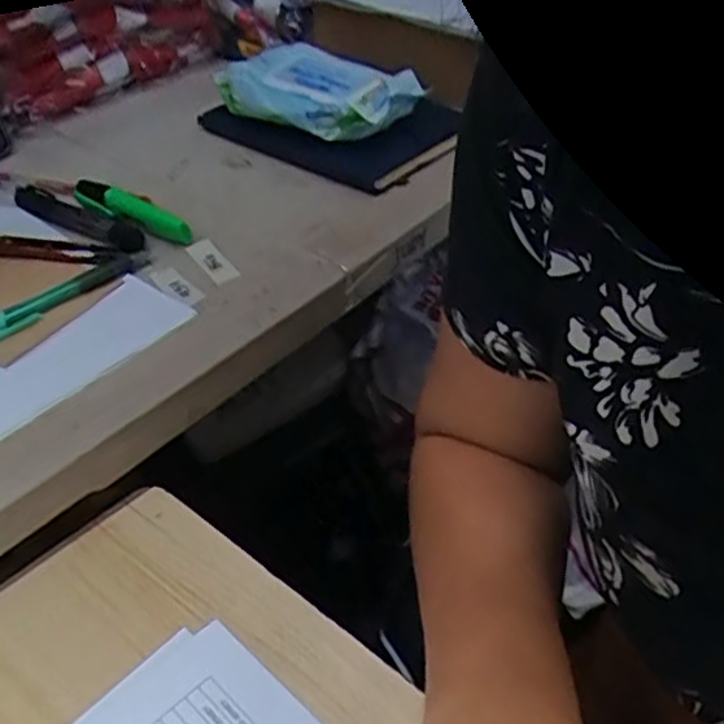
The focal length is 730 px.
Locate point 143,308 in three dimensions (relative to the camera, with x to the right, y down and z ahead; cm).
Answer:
(-14.8, -3.6, 49.1)

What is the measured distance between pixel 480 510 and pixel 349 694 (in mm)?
106

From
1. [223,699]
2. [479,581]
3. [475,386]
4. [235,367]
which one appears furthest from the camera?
[235,367]

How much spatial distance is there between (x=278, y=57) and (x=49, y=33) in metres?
0.230

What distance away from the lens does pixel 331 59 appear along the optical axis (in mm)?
656

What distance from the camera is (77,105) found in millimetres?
743

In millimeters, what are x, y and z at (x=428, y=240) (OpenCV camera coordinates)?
(52, -94, 565)

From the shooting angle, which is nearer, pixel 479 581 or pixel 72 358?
pixel 479 581

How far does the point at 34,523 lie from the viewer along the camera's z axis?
373mm

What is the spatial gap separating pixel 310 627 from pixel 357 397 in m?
0.442

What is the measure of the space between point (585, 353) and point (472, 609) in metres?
0.108

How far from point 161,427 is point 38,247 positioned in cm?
20.1

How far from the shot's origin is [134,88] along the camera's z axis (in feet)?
2.384

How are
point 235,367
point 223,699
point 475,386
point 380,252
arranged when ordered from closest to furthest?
point 223,699, point 475,386, point 235,367, point 380,252

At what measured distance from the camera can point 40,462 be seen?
0.375m

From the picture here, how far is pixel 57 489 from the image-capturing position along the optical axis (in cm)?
37.6

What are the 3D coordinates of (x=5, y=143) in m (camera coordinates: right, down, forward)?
(-0.318, -0.195, 0.648)

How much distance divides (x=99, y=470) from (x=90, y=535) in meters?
0.043

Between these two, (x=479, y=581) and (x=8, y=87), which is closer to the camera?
(x=479, y=581)

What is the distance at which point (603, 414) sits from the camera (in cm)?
26.4

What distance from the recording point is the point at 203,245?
525 mm

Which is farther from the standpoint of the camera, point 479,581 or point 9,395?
point 9,395

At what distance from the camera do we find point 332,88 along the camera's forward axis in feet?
2.027
